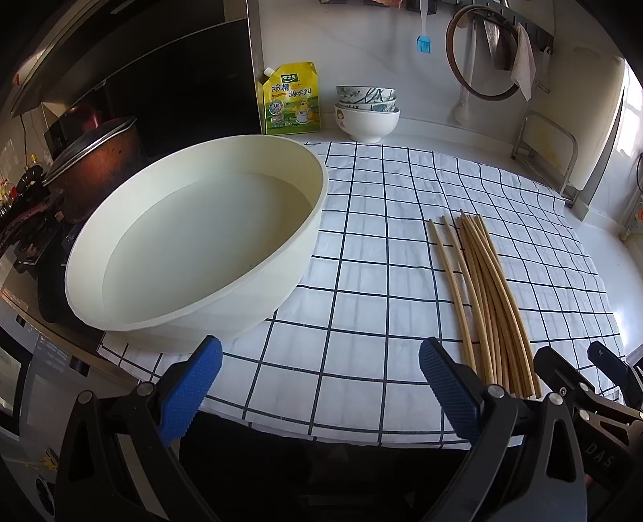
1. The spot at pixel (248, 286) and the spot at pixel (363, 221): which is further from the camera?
The spot at pixel (363, 221) sits farther back.
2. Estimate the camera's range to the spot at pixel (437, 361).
Maybe 3.5 in.
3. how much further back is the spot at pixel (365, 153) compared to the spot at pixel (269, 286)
By about 9.4 in.
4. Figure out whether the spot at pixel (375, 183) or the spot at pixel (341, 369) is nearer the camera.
The spot at pixel (341, 369) is in front.
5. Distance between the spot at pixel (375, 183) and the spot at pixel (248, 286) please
Roughly 10.7 in.
